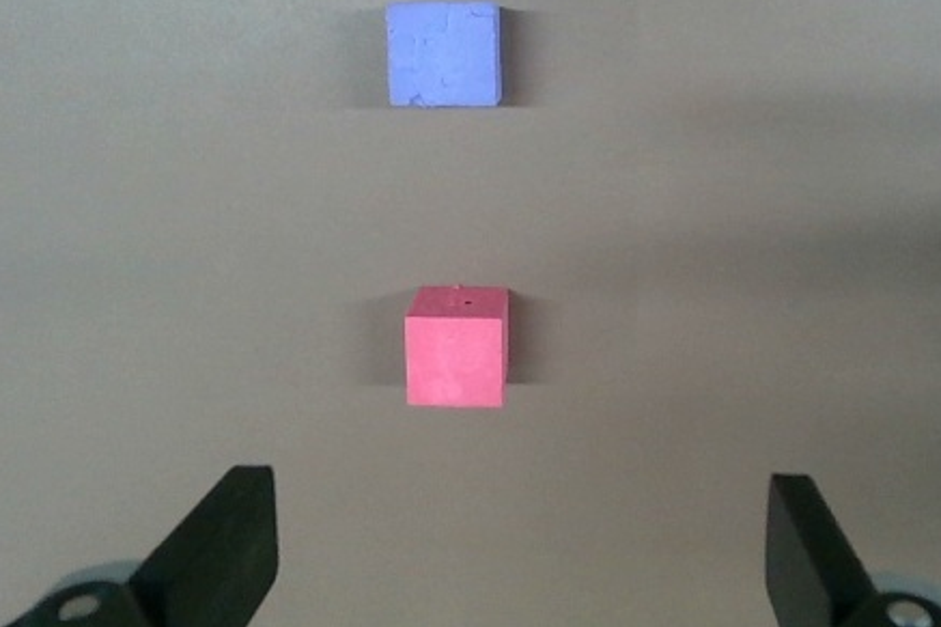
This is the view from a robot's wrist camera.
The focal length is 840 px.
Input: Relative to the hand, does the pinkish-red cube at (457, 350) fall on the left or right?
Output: Left.
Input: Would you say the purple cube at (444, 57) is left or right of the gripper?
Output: The purple cube at (444, 57)? left.
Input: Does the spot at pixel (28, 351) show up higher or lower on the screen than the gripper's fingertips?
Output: In the photo, the spot at pixel (28, 351) appears higher than the gripper's fingertips.
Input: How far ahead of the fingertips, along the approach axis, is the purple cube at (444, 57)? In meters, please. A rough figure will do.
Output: Roughly 0.33 m ahead of the tips.
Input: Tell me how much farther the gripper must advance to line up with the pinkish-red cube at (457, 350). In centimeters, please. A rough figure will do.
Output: 35 cm along the approach axis.
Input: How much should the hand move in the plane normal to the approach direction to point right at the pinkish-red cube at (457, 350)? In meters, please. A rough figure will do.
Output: You'd move 0.06 m to the left and 0.06 m down.
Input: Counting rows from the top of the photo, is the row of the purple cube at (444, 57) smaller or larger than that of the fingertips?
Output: The row number is smaller for the purple cube at (444, 57).
